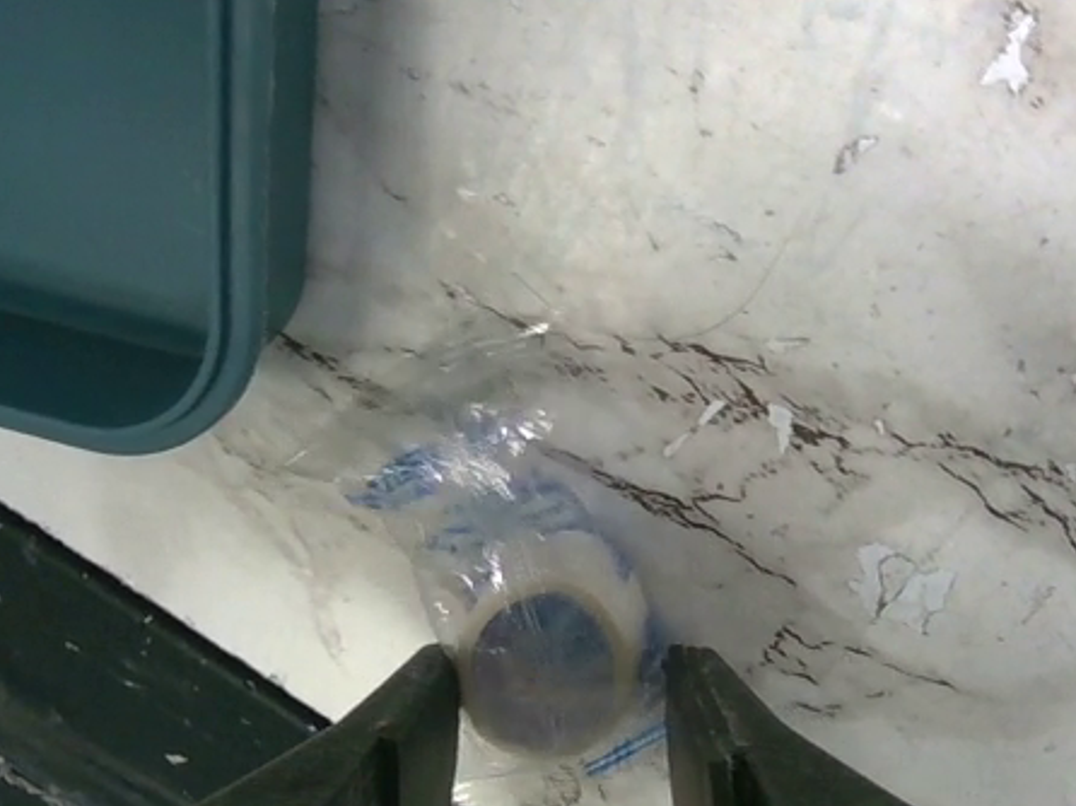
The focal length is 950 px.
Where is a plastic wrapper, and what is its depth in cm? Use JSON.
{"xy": [536, 602], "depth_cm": 13.9}
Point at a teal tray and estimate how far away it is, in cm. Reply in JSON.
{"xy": [68, 143], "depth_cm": 13.6}
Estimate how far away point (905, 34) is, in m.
0.107
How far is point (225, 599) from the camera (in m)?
0.176
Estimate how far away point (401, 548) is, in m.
0.159
